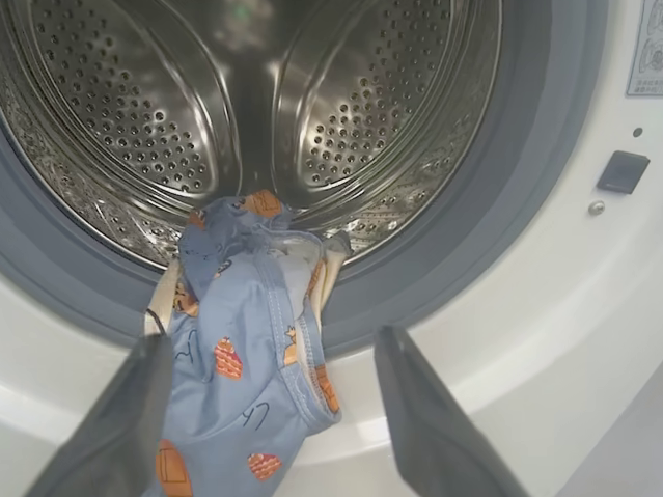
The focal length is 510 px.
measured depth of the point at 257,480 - 0.285 m
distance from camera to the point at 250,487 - 0.285 m
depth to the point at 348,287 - 0.329 m
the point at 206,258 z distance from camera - 0.326 m
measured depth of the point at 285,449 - 0.285 m
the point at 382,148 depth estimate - 0.546 m
